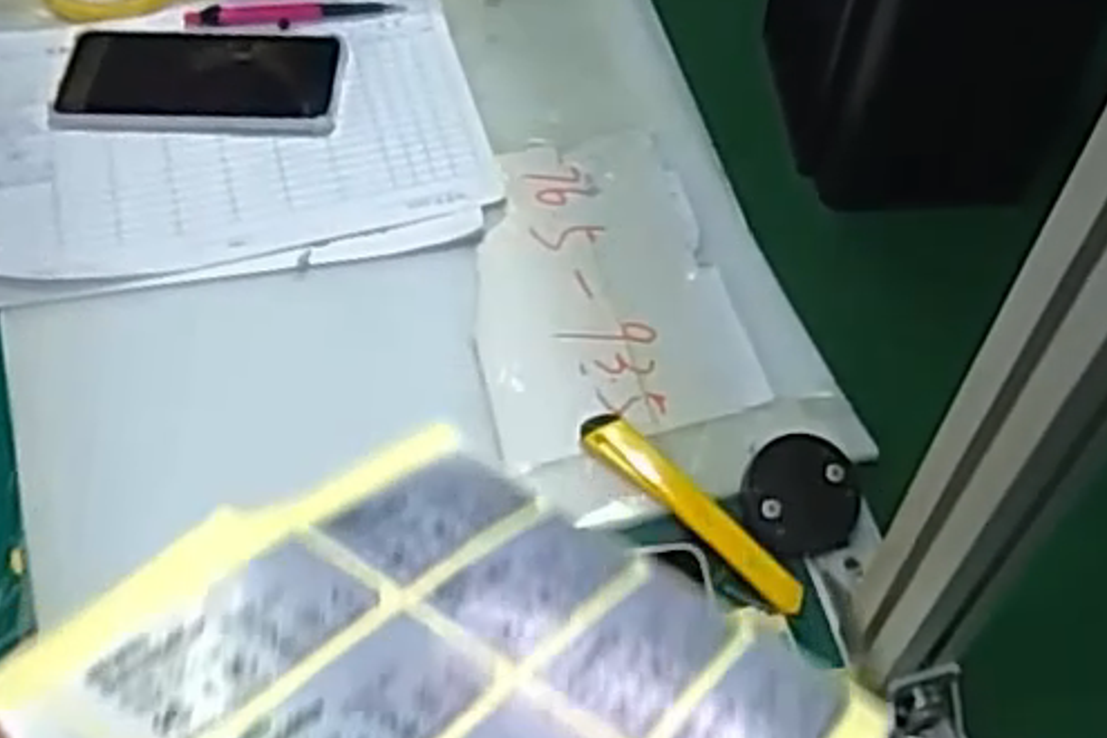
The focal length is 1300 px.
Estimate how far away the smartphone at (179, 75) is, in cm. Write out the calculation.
Opposite edges: (59, 77), (340, 84)
True span across the view ≈ 17.1 cm
Span in the image = sqrt((340 - 59)^2 + (84 - 77)^2) = 281 px
Distance = focal length * true span / span in the image = 1300 * 17.1 / 281 = 79.1 cm
